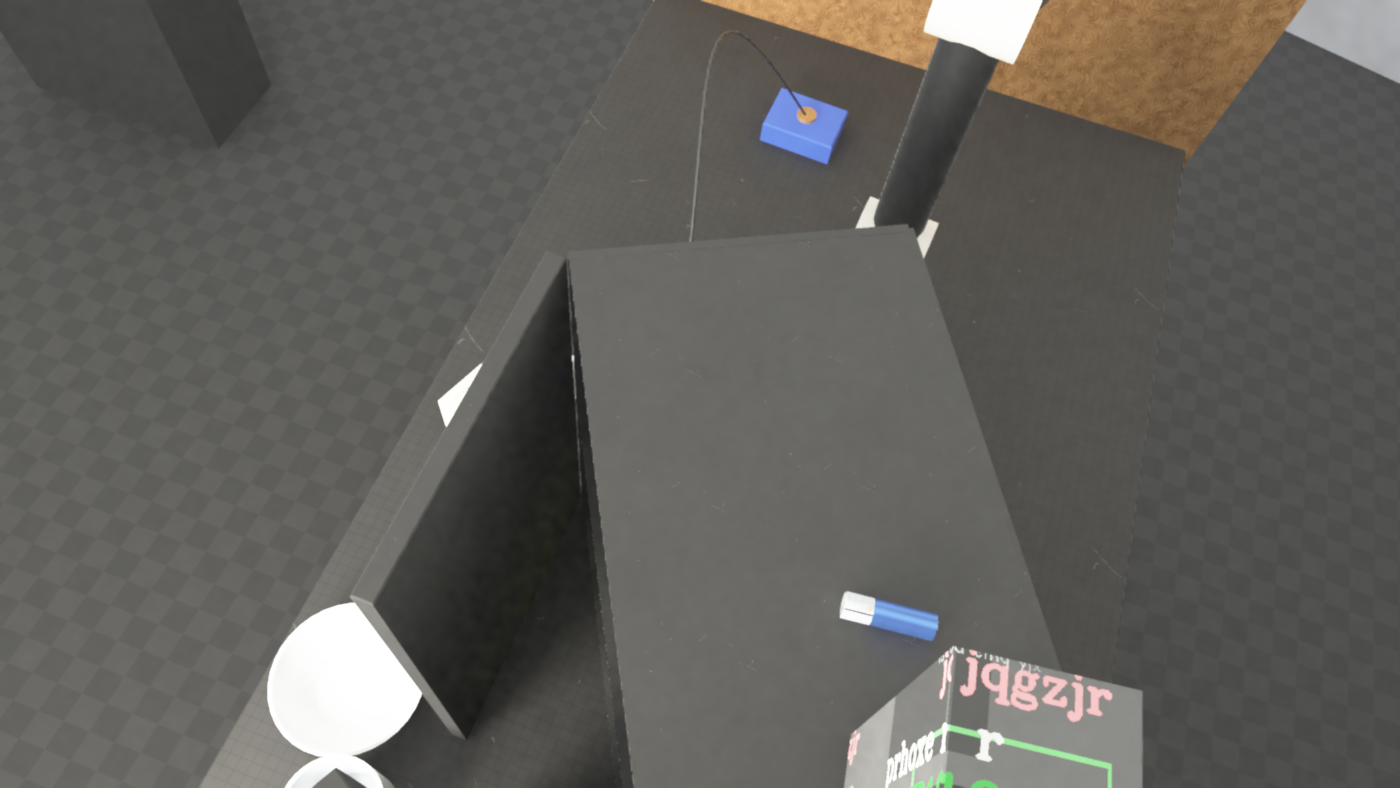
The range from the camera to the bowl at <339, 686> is 86.6 cm.
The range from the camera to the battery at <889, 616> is 51.8 cm.
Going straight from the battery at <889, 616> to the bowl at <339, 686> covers 56.0 cm.
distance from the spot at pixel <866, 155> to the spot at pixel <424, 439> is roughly 64.0 cm
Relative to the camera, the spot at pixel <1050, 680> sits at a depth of 34.7 cm.
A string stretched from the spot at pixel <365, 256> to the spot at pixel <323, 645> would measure 142.3 cm.
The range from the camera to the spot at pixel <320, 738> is 83.1 cm.
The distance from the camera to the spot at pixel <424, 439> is 99.2 cm.
